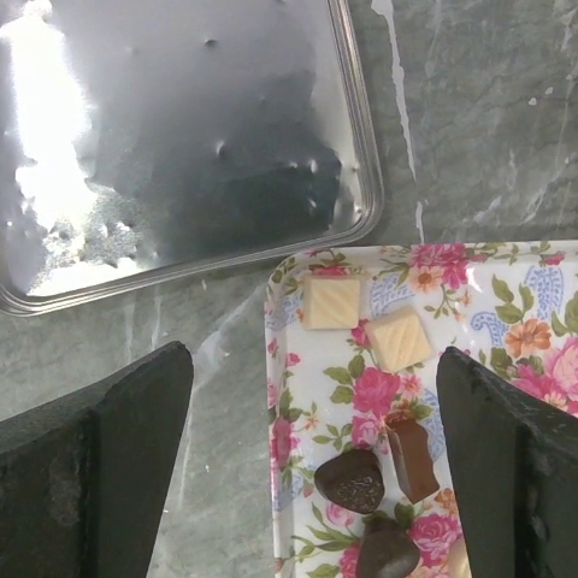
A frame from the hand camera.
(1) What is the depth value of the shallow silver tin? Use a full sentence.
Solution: The distance from the camera to the shallow silver tin is 240 millimeters.
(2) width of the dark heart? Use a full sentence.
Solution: The dark heart has a width of 32 millimeters.
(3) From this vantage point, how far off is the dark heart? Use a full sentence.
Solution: Looking through the camera, the dark heart is about 248 millimeters away.
